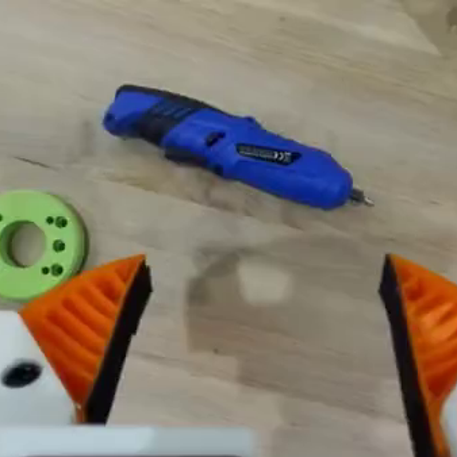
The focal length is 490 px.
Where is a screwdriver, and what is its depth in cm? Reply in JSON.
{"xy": [212, 139], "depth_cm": 36.4}
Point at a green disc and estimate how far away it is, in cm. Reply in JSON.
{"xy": [18, 283], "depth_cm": 39.0}
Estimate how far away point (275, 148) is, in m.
0.36
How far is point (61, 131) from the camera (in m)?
0.42
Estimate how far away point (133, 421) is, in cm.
40.7
